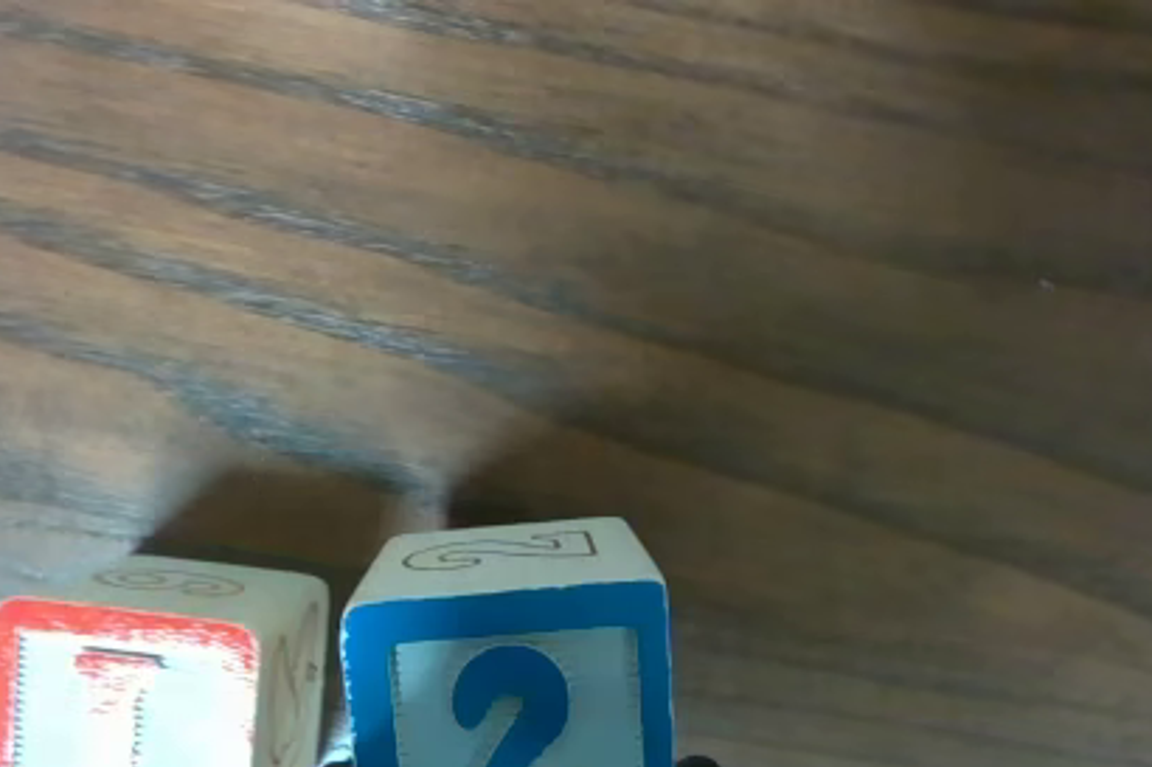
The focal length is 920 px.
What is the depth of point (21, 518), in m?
0.128
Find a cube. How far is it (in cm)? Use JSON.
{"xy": [504, 630], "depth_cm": 8.2}
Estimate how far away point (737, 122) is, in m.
0.117
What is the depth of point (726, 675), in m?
0.123
